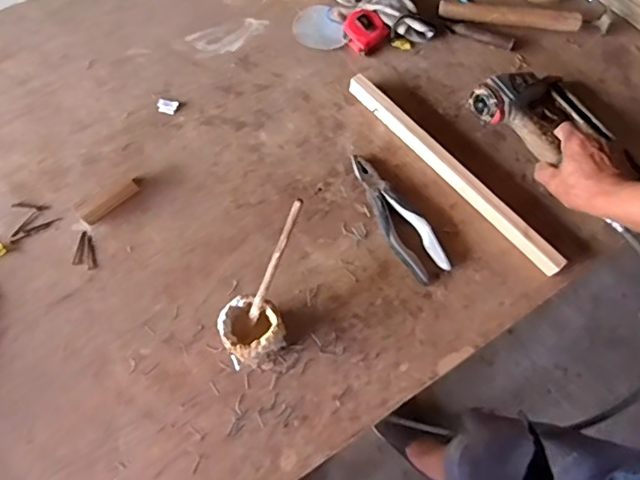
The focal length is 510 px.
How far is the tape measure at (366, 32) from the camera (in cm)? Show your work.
Edge pixels: (350, 12), (378, 48)
True size across the line of sight ≈ 7.0 cm
Apparent size = √((378 − 350)² + (48 − 12)²) = 46 px
Depth = focal length × true size ÷ apparent size = 510 × 7.0 ÷ 46 = 77.6 cm
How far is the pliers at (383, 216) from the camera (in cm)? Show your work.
Edge pixels: (351, 159), (430, 279)
True size across the line of sight ≈ 18.9 cm
Apparent size = √((430 − 351)² + (279 − 159)²) = 144 px
Depth = focal length × true size ÷ apparent size = 510 × 18.9 ÷ 144 = 66.9 cm
